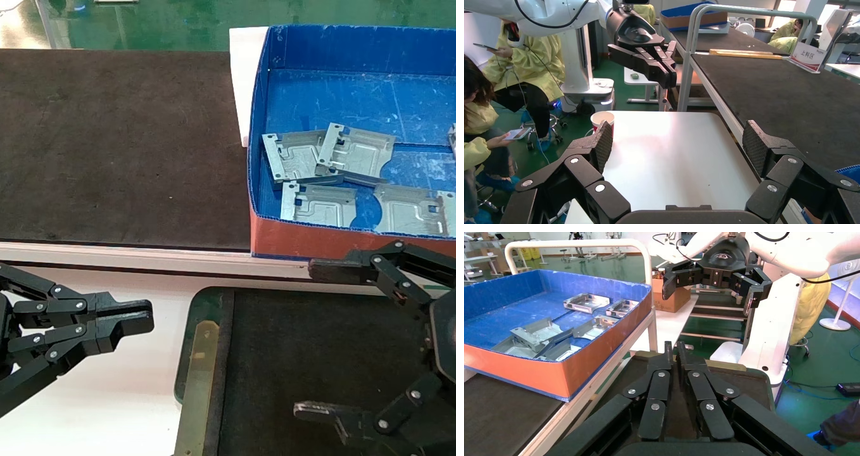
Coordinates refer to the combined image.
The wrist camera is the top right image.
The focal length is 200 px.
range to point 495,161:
43 in
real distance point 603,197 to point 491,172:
58 in
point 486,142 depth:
37 in
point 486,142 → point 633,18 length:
40 in
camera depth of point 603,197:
3 in
